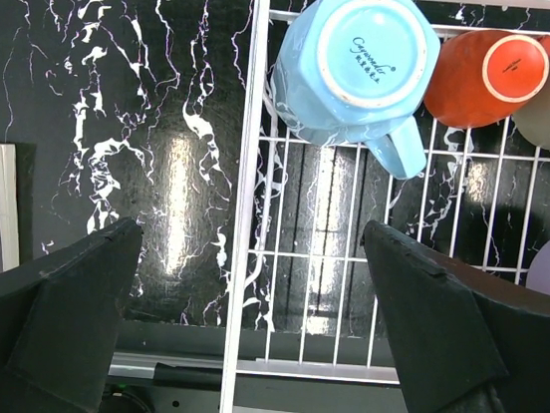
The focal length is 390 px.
Which direction, left or right, do you sweep the orange-red mug @ (490, 71) to get it closer to the gripper, as the camera sees it?
Options: left | right
-> left
Suppose the orange-red mug @ (490, 71) gets flicked horizontally so it leaves the picture as soon as possible. Does it go left or right?
Options: left | right
-> right
Gripper's trailing side when heading for the light blue mug @ (358, 56), camera view: left or right?
Options: left | right
-> left
